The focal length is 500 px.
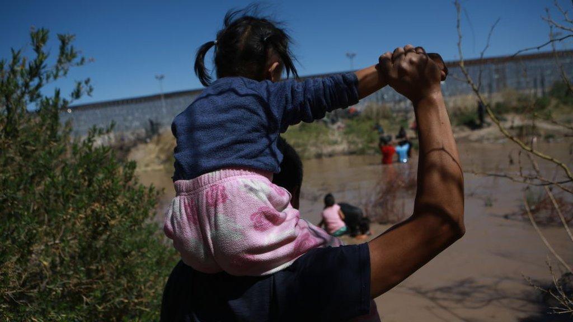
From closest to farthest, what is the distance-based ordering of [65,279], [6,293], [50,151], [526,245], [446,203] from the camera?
[446,203]
[6,293]
[65,279]
[50,151]
[526,245]

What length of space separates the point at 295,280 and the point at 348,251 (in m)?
0.13

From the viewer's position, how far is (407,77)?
42.1 inches

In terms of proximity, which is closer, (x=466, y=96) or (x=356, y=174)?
(x=356, y=174)

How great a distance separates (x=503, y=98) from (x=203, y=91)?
90.6 ft

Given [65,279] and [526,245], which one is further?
[526,245]

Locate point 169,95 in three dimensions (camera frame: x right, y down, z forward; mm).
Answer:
(-7957, -4463, 34094)

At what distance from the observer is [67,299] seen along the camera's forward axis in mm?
2564

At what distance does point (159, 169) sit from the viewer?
88.4 feet

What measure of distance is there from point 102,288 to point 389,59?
2.22m

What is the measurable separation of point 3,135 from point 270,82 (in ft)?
6.60

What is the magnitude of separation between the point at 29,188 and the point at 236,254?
2.06 metres

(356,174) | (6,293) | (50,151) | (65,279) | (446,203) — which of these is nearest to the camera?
(446,203)

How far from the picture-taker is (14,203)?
96.3 inches

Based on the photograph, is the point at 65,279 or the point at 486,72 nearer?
the point at 65,279

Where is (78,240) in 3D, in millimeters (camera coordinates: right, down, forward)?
(-1117, 425, 2699)

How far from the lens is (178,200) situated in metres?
1.17

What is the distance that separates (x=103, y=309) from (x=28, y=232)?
0.61 meters

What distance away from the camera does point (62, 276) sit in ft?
8.23

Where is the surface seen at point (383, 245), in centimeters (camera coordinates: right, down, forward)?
(20, 17, 102)

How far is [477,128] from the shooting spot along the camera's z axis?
22.8 m

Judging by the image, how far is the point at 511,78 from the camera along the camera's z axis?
102 feet

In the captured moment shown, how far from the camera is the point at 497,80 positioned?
101 ft
